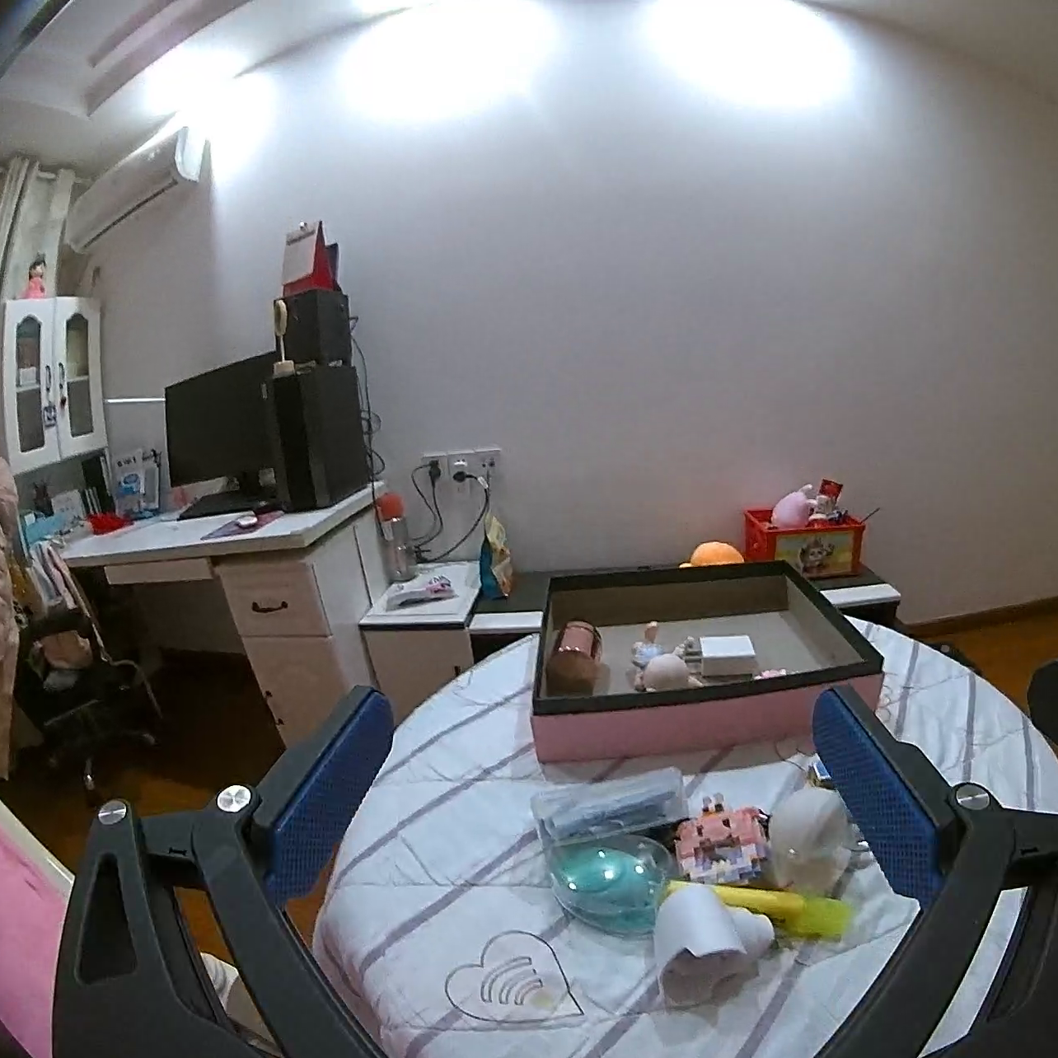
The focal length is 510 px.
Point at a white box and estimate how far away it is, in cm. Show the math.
Location: (726, 656)
Endpoints: (701, 657), (756, 653)
Size in pixels = √((756 - 701)² + (657 - 653)²) = 55 px
Real size ≈ 5.1 cm
Distance from the camera = focal length · real size / size in pixels = 510 · 5.1 / 55 = 47.3 cm
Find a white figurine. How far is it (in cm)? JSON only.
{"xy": [808, 837], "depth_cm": 21.1}
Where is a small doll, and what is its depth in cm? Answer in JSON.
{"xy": [664, 664], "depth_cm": 41.4}
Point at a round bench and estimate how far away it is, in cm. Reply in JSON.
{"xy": [413, 899], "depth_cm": 23.1}
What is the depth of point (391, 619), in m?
1.22
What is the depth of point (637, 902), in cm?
22.0
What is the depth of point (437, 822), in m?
0.29
